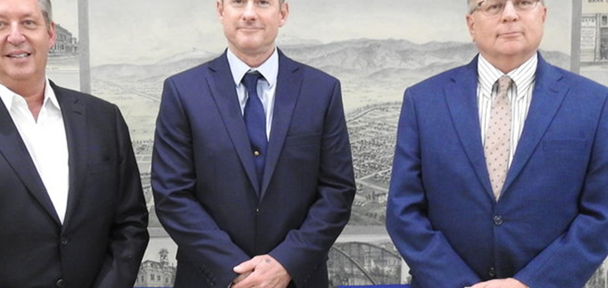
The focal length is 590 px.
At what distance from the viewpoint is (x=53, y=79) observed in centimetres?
282

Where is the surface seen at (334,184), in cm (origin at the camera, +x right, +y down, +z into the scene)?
(10, 14, 201)

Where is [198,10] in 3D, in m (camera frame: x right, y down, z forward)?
(-0.53, -0.67, 2.89)

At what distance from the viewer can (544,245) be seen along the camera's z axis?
178 centimetres

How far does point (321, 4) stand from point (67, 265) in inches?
70.9

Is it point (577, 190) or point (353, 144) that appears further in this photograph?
point (353, 144)

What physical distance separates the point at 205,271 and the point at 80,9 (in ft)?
5.39

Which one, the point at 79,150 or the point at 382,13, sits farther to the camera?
the point at 382,13

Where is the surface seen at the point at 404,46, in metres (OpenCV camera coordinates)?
(0.50, -0.50, 3.02)

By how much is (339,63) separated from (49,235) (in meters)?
1.73

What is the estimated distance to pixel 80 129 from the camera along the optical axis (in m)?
1.84

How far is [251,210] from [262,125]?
28 centimetres

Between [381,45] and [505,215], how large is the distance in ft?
4.77

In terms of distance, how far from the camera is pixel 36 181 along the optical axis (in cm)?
171

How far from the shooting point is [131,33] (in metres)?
2.86

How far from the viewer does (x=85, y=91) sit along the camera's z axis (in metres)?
2.86

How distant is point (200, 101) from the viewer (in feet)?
6.29

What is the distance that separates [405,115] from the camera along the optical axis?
191 cm

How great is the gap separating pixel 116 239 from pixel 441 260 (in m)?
1.05

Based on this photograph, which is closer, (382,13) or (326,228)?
(326,228)

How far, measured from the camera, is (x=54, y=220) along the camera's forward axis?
1739 mm
